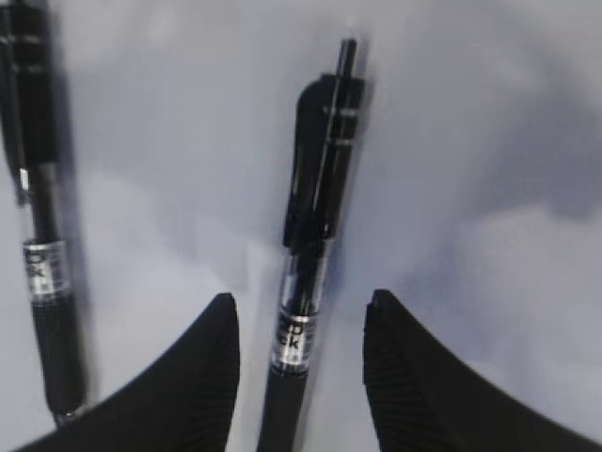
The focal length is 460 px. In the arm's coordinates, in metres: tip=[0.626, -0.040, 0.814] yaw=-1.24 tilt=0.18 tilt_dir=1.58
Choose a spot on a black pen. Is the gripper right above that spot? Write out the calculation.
Black pen: at (316, 244)
Spot straight below the gripper: (302, 291)
Offset right in the image ≈ 0.004 m
Offset up in the image ≈ 0.015 m
Image right, in the arm's axes = (cos(yaw), sin(yaw)) = (cos(-1.24), sin(-1.24)) = (0.325, -0.946)
Image up, in the arm's axes = (-sin(yaw), cos(yaw)) = (0.946, 0.325)
Move = offset right * image right + offset up * image up = 0.004 * (0.325, -0.946) + 0.015 * (0.946, 0.325) = (0.015, 0.001) m
Target = tip + move = (0.626, -0.040) + (0.015, 0.001) = (0.641, -0.039) m
Length of the move = sqrt(0.015^2 + 0.001^2) = 0.015 m
Lined up (within 0.02 m)? 0.015 < 0.02, so yes
